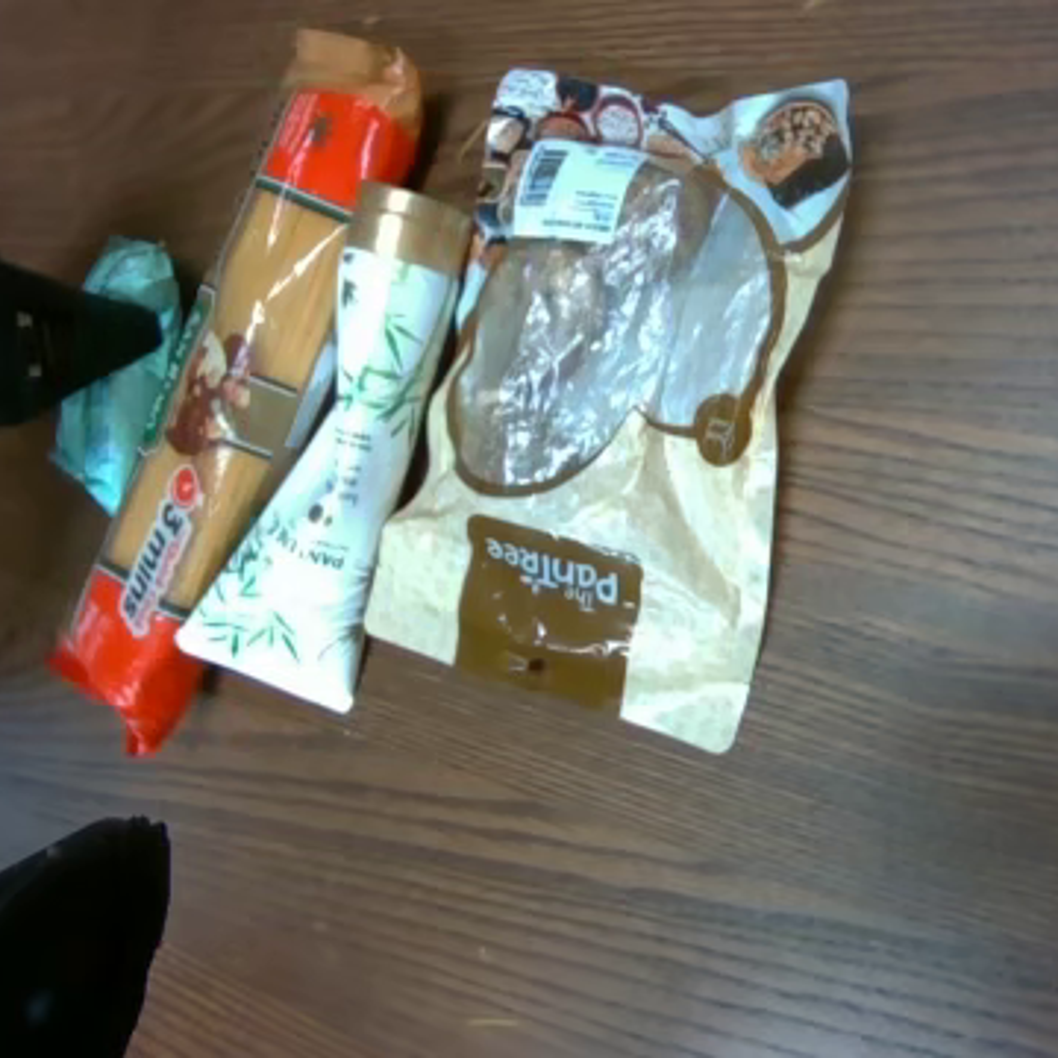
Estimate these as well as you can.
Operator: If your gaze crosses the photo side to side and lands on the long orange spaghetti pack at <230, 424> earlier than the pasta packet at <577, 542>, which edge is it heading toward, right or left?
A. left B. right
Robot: B
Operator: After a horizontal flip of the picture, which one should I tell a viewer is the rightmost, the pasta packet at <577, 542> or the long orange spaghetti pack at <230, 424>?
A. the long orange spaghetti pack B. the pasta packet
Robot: A
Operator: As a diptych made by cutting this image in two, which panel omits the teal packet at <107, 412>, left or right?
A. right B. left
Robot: A
